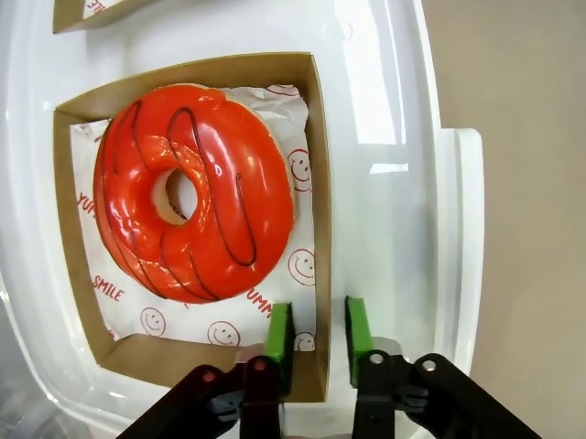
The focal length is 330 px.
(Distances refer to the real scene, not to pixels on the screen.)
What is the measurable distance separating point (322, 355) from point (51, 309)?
204 millimetres

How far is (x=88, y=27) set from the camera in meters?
0.138

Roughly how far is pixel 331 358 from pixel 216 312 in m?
0.065

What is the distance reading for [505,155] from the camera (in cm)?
13.2

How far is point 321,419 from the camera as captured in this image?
17.0cm

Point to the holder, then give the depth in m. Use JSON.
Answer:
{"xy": [315, 182], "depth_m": 0.136}

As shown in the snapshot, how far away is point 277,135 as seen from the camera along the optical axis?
136mm

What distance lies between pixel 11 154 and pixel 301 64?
8.78 inches

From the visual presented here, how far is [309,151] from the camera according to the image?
136mm

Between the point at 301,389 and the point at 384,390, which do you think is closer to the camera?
the point at 384,390

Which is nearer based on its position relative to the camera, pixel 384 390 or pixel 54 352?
pixel 384 390

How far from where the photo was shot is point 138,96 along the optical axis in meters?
0.130

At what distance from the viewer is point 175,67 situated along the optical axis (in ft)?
0.373

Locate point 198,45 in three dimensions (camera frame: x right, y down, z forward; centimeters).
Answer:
(-4.6, -8.8, 14.2)

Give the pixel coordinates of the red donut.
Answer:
[188, 206]

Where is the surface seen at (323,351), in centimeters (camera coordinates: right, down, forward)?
(1.4, 5.9, 14.6)

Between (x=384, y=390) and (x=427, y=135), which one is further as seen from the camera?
(x=427, y=135)

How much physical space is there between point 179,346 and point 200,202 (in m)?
0.097

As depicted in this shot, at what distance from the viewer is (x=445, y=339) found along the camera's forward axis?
130 mm
